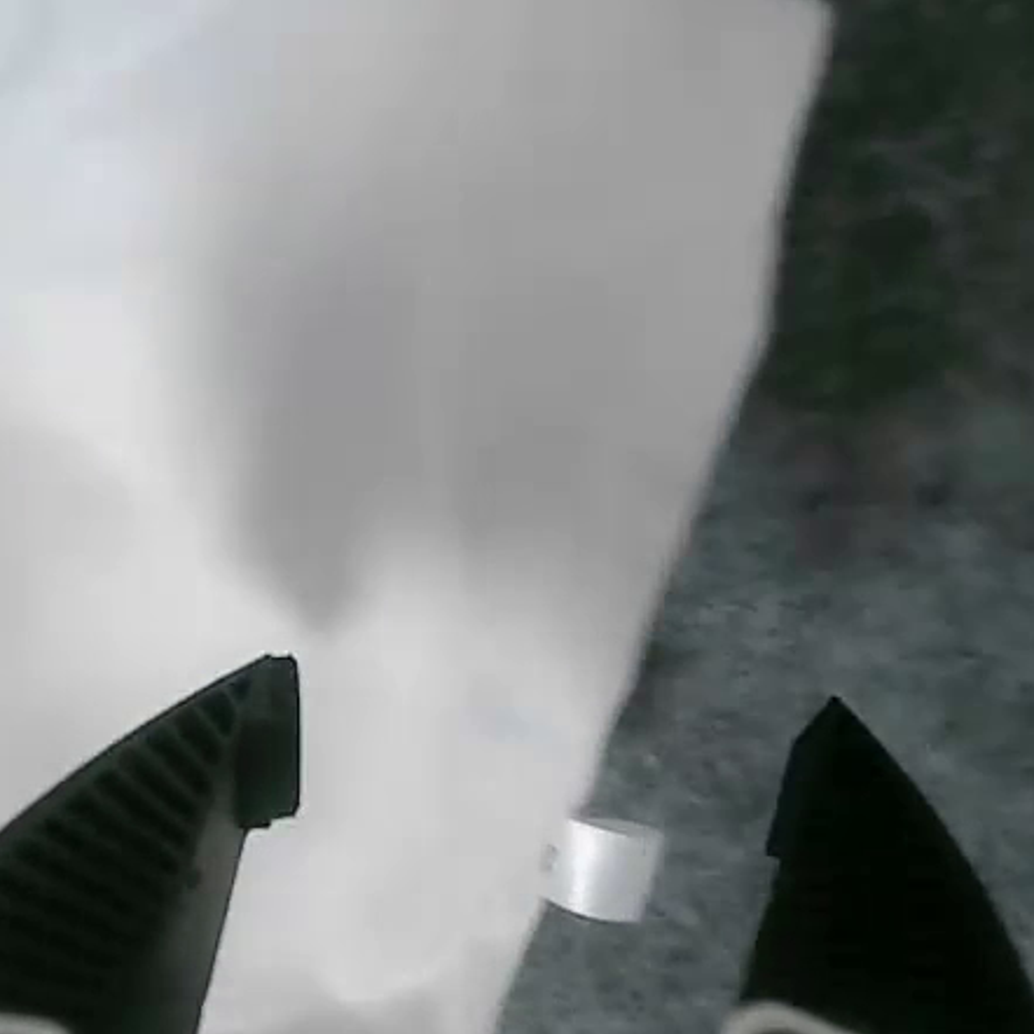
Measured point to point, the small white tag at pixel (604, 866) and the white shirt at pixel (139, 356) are 4 in apart.
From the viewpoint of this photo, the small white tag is 6 in away.
